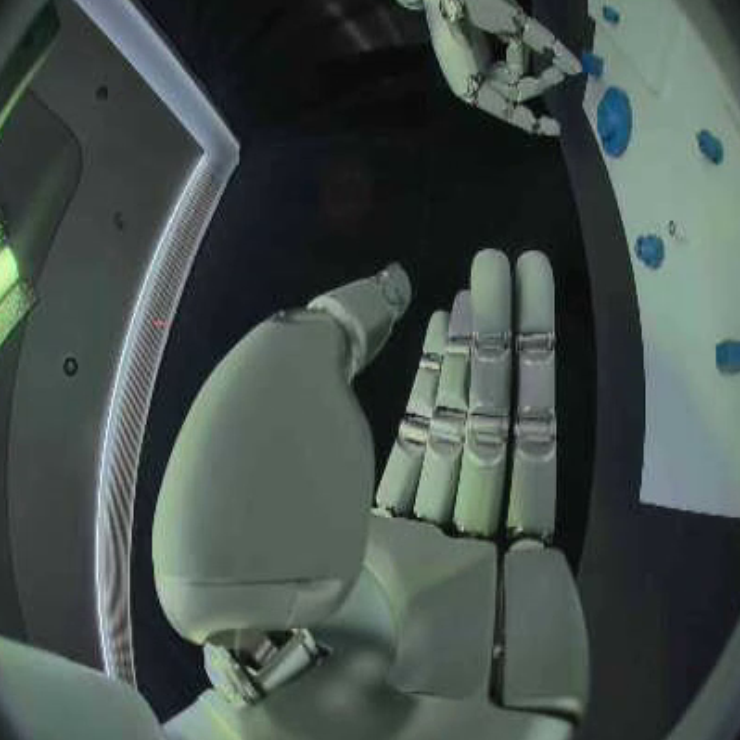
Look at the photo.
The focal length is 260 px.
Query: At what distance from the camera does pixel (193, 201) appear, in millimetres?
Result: 1193 mm
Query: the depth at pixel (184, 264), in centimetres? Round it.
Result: 118 cm
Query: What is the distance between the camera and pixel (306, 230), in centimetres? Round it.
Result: 94 cm
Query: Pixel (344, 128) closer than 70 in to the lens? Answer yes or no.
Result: yes
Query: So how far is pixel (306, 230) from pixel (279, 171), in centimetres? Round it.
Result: 49 cm
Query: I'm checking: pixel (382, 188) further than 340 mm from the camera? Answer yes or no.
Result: yes
